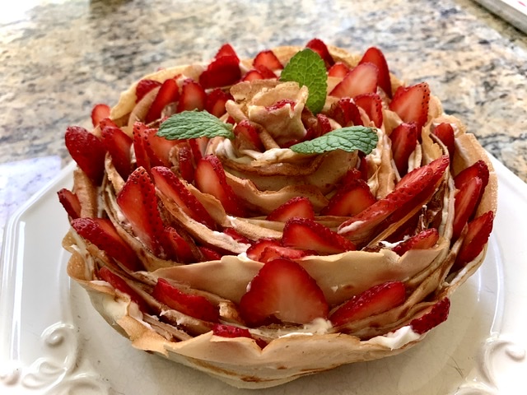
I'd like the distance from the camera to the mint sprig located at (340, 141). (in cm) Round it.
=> 41 cm, roughly.
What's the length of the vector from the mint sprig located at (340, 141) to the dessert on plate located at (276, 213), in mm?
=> The distance is about 45 mm.
